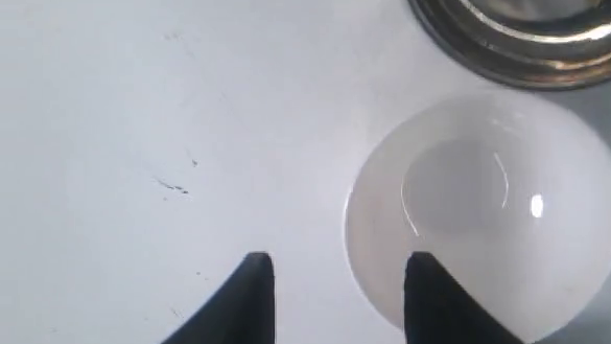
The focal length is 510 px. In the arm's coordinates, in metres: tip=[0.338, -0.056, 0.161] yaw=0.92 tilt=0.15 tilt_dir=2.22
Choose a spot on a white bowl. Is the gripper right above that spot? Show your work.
White bowl: pixel (497, 183)
Going straight down, the gripper lands at: (324, 152)
Offset right in the image ≈ 0.091 m
Offset up in the image ≈ -0.017 m
Image right, in the arm's axes = (cos(yaw), sin(yaw)) = (cos(0.92), sin(0.92)) = (0.606, 0.796)
Image up, in the arm's axes = (-sin(yaw), cos(yaw)) = (-0.796, 0.606)
Move = offset right * image right + offset up * image up = 0.091 * (0.606, 0.796) + (-0.017) * (-0.796, 0.606) = (0.069, 0.062) m
Target = tip + move = (0.338, -0.056) + (0.069, 0.062) = (0.407, 0.006) m
Distance to move = sqrt(0.069^2 + 0.062^2) = 0.093 m
Lined up (within 0.02 m)? 0.093 >= 0.02, so no
